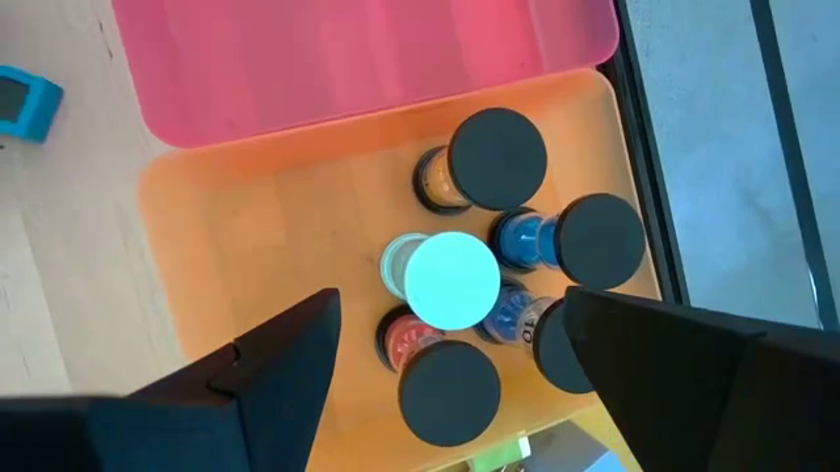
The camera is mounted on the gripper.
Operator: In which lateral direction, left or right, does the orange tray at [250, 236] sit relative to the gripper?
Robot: To center on the orange tray at [250, 236], the arm must translate left.
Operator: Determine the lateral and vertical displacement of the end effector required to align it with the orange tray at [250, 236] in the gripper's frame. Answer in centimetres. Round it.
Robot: In the gripper frame, pointing the fingers straight at the orange tray at [250, 236] calls for a shift of 12 cm to the left and 4 cm down.
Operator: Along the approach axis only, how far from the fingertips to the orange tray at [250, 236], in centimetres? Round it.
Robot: The fingertips would draw level with the orange tray at [250, 236] after a forward move of 15 cm.
